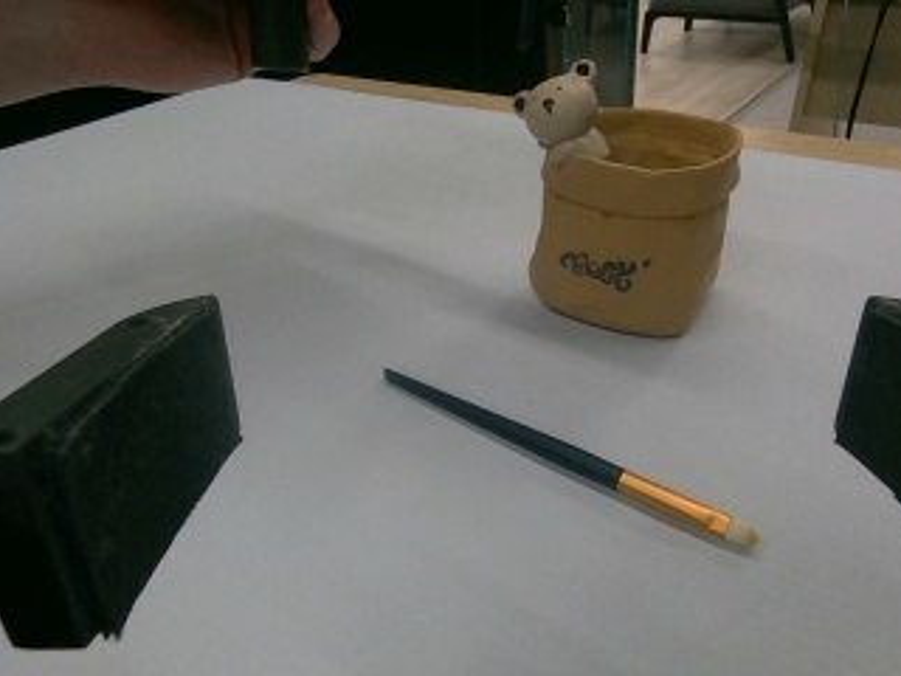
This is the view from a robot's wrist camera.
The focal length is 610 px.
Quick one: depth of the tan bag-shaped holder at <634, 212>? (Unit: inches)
About 9.0 inches.
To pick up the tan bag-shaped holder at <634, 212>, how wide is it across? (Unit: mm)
About 72 millimeters.
